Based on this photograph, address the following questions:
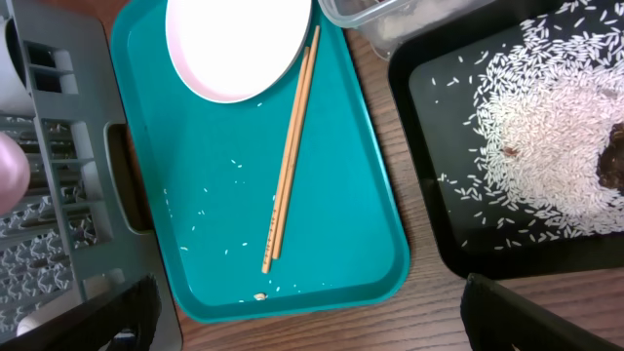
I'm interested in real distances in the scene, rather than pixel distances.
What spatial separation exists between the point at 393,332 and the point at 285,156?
0.201 metres

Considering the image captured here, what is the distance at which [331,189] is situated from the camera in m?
0.313

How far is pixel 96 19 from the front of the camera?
445 mm

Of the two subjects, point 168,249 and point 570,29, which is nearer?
point 570,29

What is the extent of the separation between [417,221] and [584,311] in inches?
5.22

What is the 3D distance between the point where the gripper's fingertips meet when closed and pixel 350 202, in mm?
214

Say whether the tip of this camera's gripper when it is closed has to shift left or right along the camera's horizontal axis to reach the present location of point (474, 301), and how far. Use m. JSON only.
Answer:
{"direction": "right", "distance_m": 0.047}

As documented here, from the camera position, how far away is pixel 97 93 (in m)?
0.415

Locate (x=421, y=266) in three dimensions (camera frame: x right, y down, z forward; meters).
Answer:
(0.101, 0.083, 0.283)

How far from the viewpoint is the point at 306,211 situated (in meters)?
0.325

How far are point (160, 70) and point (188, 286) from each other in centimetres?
27.9

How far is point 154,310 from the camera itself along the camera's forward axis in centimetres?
9.4

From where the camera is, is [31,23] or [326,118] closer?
[326,118]

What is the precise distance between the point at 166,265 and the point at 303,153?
0.238 meters

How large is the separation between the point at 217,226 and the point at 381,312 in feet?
0.675

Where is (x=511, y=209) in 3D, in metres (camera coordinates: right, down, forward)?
(0.160, 0.028, 0.248)

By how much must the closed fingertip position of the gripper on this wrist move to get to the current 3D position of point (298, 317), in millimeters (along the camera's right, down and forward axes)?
(-11, 121, 249)

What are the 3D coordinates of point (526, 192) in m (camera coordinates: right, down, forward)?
(0.168, 0.014, 0.243)

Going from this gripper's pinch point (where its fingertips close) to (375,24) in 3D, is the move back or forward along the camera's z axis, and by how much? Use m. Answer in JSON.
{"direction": "forward", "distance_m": 0.116}

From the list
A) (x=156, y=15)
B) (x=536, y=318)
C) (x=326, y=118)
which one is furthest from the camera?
(x=156, y=15)

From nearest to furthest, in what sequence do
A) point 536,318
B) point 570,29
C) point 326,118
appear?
point 536,318
point 570,29
point 326,118

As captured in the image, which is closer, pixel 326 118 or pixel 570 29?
pixel 570 29

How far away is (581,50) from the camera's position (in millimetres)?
223

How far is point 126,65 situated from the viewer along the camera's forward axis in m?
0.423

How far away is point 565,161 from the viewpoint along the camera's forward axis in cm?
23.0

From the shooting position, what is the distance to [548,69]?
0.761 feet

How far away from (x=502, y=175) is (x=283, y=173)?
199mm
